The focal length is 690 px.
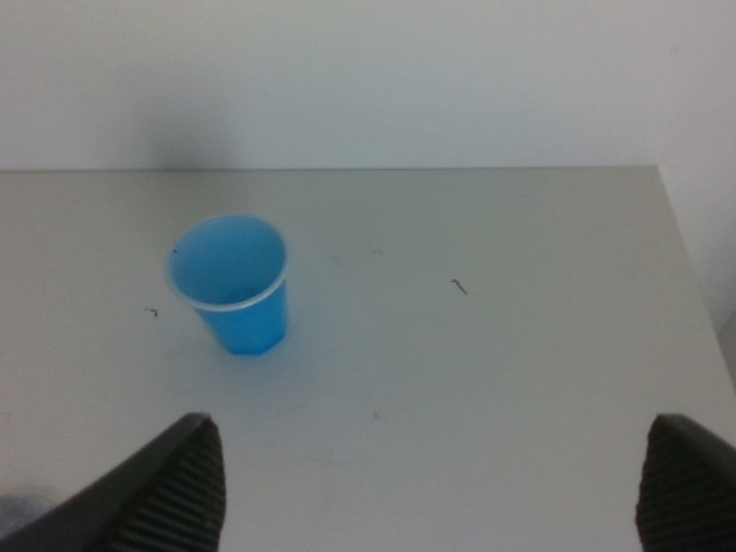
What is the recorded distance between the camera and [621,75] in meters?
0.49

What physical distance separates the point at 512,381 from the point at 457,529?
4.05 inches

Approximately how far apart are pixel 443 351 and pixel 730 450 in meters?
0.37

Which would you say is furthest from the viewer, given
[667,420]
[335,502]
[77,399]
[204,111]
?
[204,111]

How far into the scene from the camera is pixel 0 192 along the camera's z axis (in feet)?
1.84

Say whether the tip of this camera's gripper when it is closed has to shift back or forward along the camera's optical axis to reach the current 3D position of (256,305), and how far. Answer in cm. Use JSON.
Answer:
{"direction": "forward", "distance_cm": 28.6}

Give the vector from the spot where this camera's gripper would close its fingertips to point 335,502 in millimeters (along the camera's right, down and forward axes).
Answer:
(-31, 102, 292)

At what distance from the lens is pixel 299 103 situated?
0.51 m

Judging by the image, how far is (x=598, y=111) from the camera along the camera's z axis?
0.52 m

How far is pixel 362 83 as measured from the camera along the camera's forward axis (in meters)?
0.50

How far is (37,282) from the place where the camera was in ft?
1.68

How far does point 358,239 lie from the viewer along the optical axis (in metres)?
0.53

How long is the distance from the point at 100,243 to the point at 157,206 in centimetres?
5.1

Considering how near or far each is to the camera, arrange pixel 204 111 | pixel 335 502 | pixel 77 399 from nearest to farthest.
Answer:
pixel 335 502
pixel 77 399
pixel 204 111

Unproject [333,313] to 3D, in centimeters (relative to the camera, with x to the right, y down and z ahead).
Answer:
(-2.4, 2.6, 48.7)

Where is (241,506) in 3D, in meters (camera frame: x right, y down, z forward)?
(-0.074, 0.135, 0.412)

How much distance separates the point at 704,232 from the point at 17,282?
58.0 centimetres

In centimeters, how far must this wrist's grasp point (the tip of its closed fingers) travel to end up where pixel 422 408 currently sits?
33.0

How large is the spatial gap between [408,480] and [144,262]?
0.826 ft

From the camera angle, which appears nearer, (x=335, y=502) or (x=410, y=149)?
(x=335, y=502)

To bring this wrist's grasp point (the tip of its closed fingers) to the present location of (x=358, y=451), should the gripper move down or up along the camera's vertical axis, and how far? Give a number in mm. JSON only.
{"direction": "down", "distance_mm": 77}

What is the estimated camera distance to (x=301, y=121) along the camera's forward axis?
0.53 m

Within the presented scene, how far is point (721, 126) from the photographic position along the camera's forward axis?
531 millimetres

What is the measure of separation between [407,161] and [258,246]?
0.17m

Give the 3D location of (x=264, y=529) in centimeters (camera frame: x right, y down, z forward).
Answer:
(-5.9, 14.6, 40.3)

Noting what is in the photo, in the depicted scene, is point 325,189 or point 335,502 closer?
point 335,502

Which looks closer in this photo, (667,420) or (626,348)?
(667,420)
